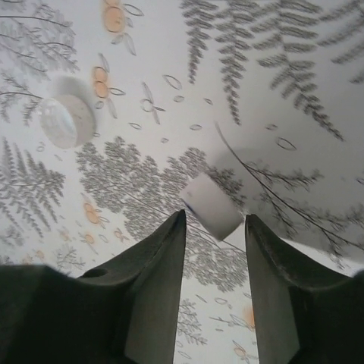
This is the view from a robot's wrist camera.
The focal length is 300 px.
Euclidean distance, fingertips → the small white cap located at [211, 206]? 12 millimeters
